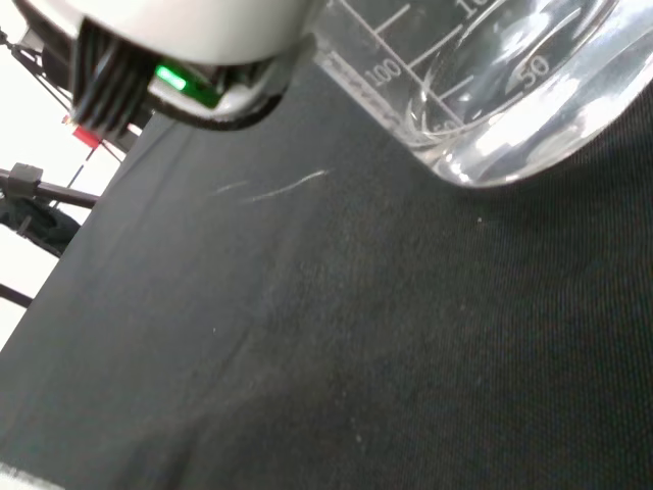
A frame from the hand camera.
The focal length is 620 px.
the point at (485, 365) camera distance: 11.1 centimetres
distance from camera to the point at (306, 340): 16.4 centimetres
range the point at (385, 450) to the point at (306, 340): 5.1 centimetres
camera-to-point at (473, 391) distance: 11.0 centimetres
